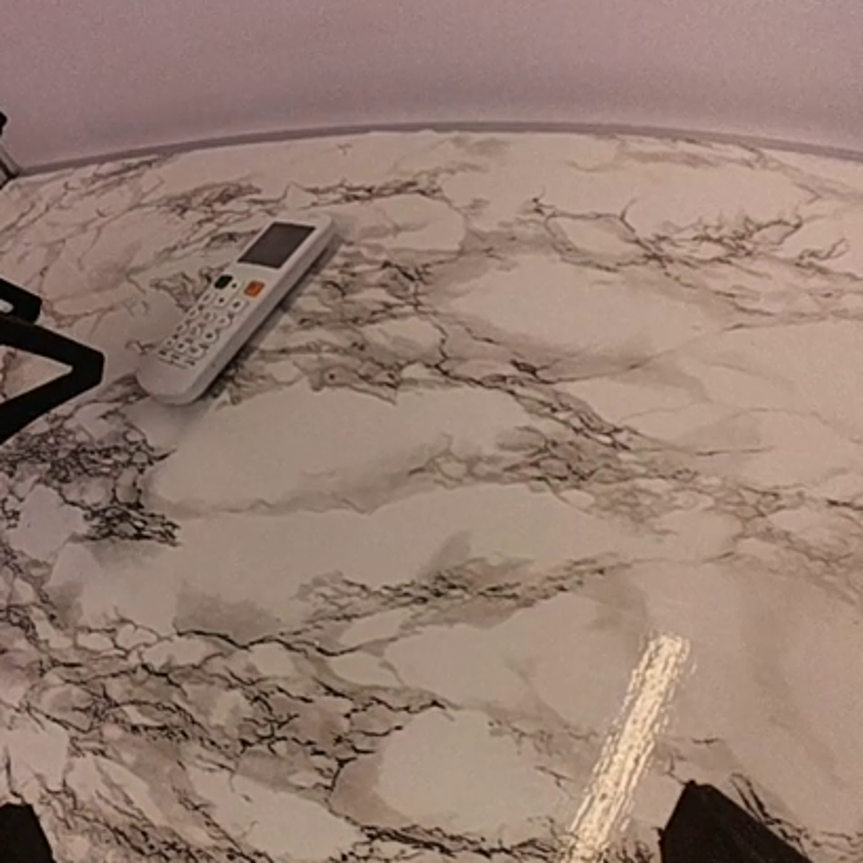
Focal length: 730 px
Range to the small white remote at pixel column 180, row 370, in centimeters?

I'd estimate 37.3 centimeters.

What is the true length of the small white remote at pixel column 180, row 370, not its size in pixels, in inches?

Roughly 5.4 inches.

